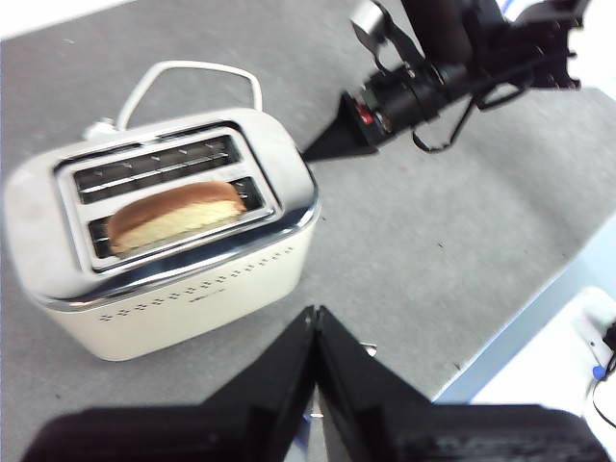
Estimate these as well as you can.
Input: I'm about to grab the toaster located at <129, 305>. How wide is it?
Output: 24.1 cm
